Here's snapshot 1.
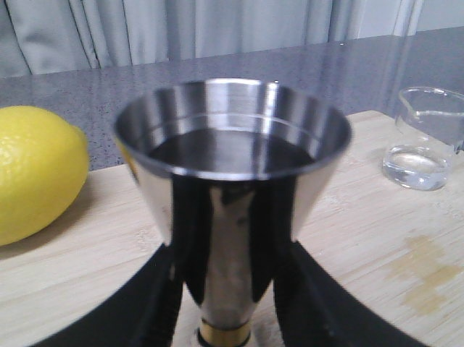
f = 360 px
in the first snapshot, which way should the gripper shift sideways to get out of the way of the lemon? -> Right
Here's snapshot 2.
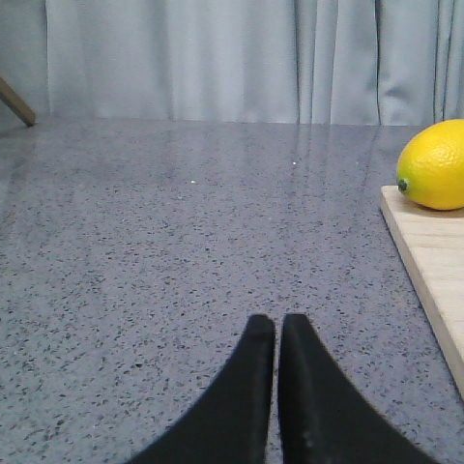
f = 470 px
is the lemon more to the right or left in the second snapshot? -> Right
